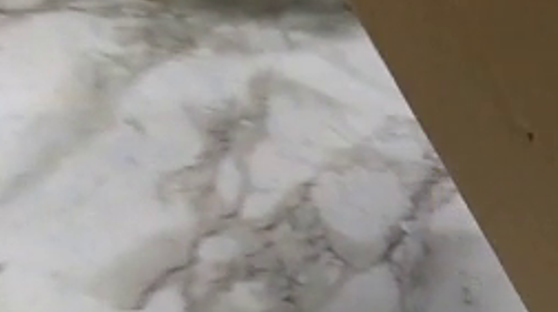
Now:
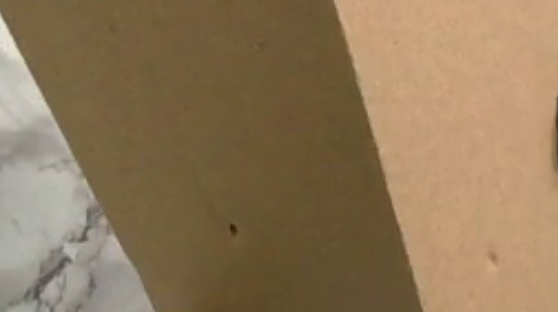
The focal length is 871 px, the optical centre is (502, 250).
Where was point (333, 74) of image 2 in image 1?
moved
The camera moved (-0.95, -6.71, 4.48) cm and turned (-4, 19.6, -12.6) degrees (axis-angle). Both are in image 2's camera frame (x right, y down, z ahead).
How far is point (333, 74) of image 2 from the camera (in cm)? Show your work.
Match in image 1: it moved, so can't triangulate
Depth: about 10.8 cm
